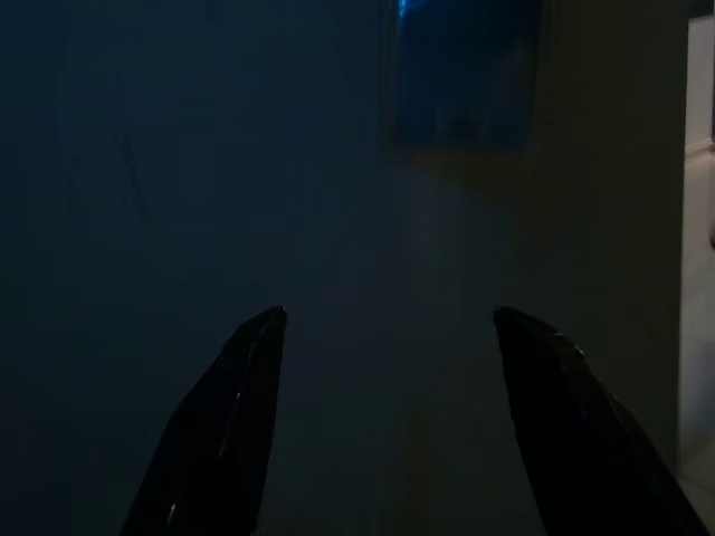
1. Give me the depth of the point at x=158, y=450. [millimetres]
About 68 mm.
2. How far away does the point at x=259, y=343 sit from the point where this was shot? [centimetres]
I'd estimate 8.7 cm.
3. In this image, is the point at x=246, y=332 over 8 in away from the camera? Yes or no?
no
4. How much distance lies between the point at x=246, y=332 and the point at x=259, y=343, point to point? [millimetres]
Looks like 5 mm.
